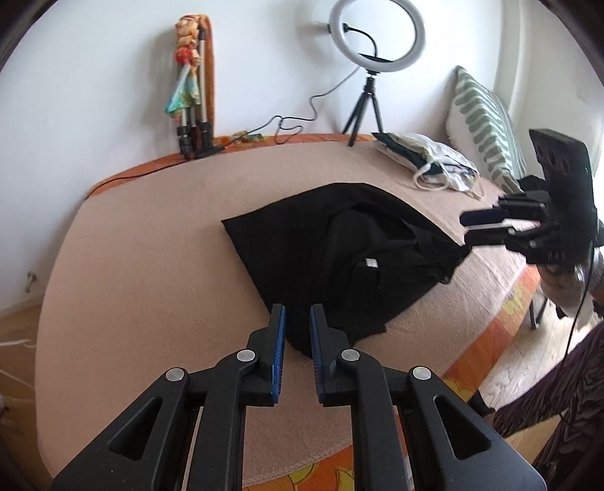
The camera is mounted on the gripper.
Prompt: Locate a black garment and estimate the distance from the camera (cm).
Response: (339, 242), 23.0 centimeters

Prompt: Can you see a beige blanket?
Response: yep

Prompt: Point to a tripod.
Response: (361, 109)

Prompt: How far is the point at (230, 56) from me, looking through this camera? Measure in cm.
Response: Approximately 36.8 centimeters.

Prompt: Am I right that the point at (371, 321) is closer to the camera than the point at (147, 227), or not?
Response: yep

